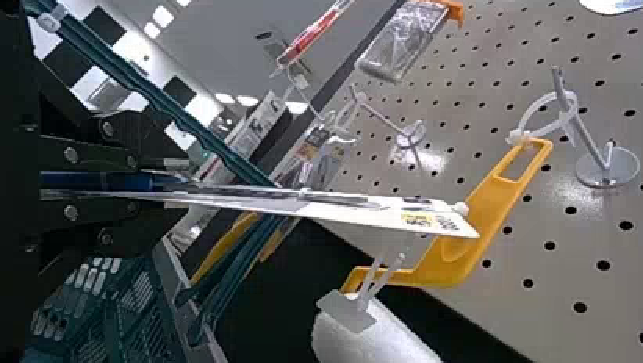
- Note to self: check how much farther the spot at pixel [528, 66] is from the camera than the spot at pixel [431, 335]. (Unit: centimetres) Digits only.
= 7.2
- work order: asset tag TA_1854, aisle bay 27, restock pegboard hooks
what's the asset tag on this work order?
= the asset tag is TA_1854.
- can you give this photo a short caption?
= a gripper holding a flat package by a store pegboard display.
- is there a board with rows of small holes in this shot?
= yes, there's a pale perforated board on the right side.
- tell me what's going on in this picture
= a dark gripper is holding a flat, carded item edge-on in front of a store pegboard with hooks, with a green basket at the lower left.
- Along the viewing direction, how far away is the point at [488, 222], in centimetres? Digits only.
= 15.7
